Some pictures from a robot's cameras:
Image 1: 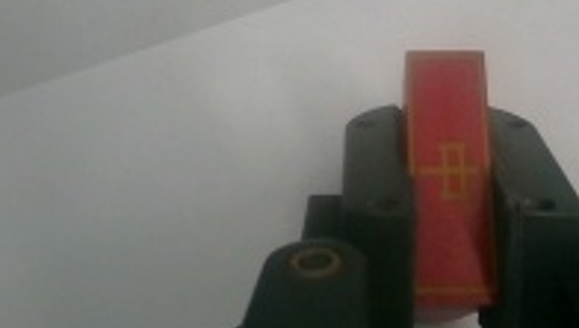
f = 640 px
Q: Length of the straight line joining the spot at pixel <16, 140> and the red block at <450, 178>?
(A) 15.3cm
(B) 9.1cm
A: B
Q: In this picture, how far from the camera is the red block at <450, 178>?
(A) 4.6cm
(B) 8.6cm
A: B
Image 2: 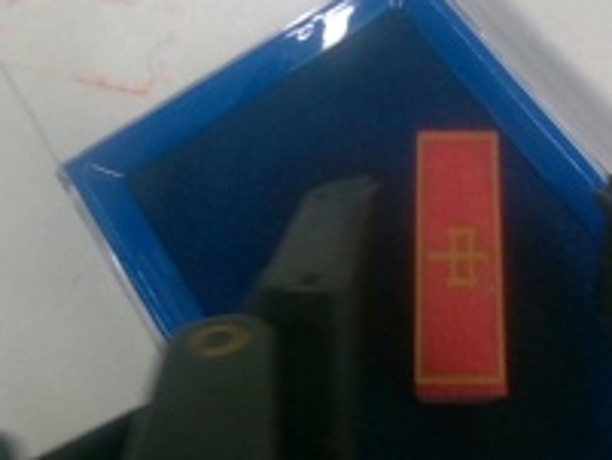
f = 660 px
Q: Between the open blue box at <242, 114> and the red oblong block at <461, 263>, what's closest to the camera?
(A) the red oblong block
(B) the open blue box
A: A
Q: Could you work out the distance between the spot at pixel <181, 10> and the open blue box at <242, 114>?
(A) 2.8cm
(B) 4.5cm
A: B
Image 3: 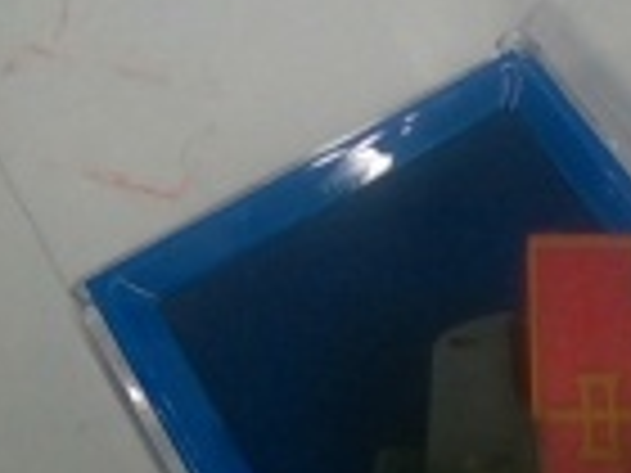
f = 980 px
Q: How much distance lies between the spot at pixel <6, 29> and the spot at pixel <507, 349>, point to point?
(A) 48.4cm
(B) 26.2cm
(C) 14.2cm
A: C
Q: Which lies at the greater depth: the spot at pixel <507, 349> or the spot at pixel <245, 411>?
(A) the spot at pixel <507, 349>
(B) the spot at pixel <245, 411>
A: B
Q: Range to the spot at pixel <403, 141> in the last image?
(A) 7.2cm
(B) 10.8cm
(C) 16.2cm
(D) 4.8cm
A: C
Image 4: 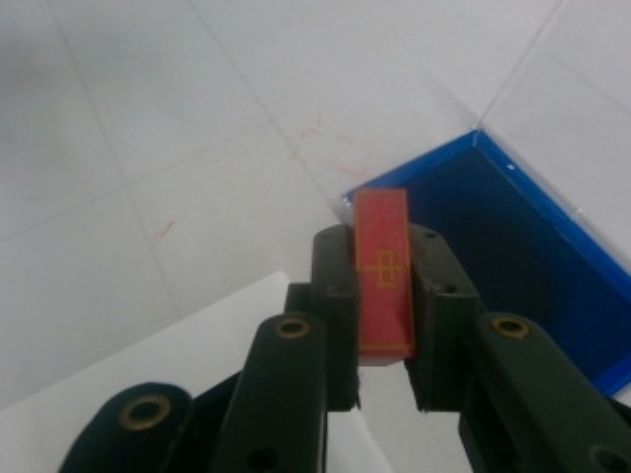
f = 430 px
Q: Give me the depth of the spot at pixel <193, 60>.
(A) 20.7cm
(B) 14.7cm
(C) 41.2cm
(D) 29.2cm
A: D
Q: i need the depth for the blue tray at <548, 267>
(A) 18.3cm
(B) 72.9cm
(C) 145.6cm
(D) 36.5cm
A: A
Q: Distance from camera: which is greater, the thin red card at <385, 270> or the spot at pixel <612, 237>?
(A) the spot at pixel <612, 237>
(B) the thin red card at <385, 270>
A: A
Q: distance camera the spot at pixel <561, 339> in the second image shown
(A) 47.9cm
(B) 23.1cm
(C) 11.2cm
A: C
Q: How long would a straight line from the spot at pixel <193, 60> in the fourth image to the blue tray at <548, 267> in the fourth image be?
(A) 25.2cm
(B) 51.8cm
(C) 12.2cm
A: A
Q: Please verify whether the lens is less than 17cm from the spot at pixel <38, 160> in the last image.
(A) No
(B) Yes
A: A
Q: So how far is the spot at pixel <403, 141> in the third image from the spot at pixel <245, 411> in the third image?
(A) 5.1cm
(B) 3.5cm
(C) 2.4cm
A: A
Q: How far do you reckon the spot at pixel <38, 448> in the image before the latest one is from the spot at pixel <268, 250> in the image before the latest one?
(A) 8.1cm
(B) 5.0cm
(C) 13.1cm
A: B
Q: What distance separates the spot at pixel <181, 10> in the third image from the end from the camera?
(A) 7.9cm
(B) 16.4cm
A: B
